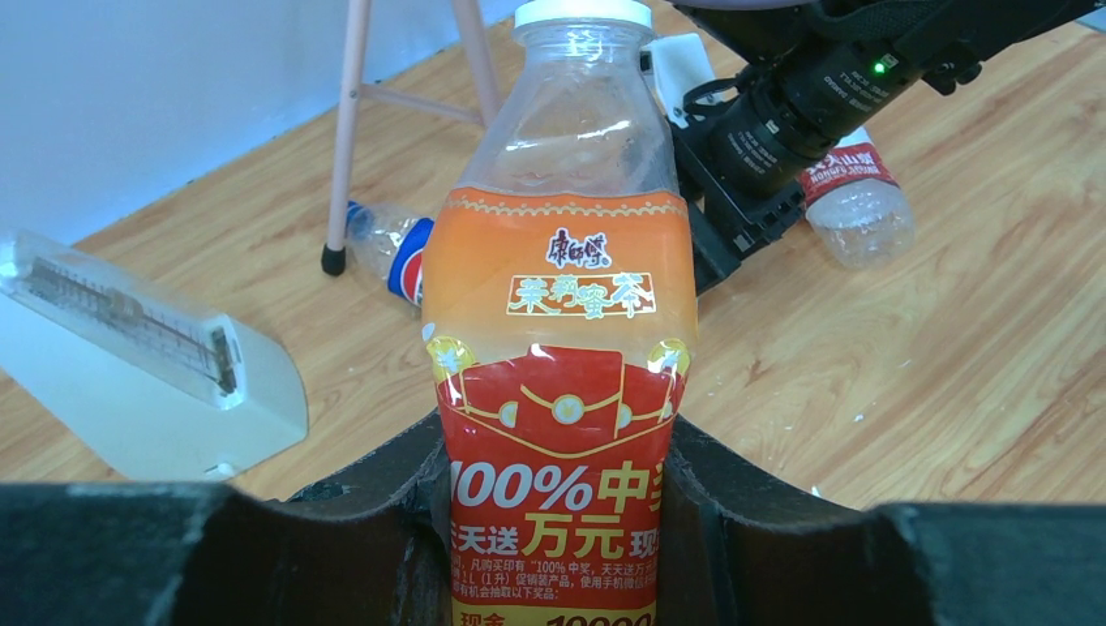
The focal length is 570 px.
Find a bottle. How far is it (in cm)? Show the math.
Position in the image: (562, 316)
Edge pixels: (423, 313), (697, 313)
Span in pixels = 697 - 423 = 274 px
True span ≈ 4.5 cm
Depth = focal length · true span / span in pixels = 570 · 4.5 / 274 = 9.4 cm
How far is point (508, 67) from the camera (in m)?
0.608
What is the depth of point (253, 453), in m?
0.391
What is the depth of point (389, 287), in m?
0.440
